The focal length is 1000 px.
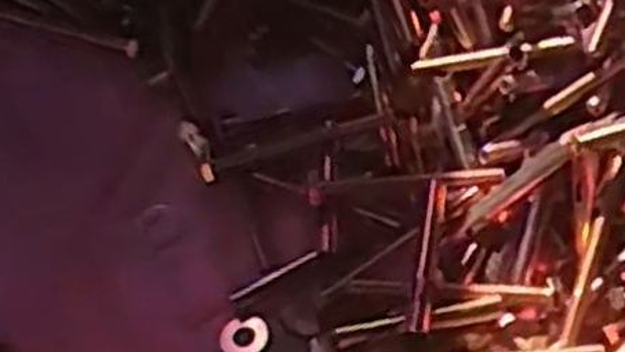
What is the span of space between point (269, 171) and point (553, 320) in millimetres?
166

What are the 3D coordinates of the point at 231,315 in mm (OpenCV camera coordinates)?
(-40, 69, 497)

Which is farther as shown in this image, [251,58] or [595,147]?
[251,58]

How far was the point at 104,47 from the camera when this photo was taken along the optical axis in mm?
576

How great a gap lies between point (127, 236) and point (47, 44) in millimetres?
128

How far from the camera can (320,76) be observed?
57.5 centimetres

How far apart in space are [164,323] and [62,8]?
0.211 meters

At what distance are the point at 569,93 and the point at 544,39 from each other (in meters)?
0.030

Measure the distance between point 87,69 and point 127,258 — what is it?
11.7 cm

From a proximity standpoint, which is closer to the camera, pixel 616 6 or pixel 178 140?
pixel 616 6

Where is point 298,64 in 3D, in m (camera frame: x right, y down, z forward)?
(-0.008, -0.065, 0.580)

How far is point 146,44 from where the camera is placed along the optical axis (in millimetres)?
584

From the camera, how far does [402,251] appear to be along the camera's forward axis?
49.1 centimetres

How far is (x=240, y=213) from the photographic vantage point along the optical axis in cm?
52.6

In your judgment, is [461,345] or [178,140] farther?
[178,140]

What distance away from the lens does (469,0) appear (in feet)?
1.745

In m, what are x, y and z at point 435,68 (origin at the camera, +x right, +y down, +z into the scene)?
(0.066, -0.058, 0.531)

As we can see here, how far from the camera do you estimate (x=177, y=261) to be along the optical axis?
0.521m

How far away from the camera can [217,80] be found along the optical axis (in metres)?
0.559

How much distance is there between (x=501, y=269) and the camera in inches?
20.04

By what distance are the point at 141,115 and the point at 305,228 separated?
0.117 m
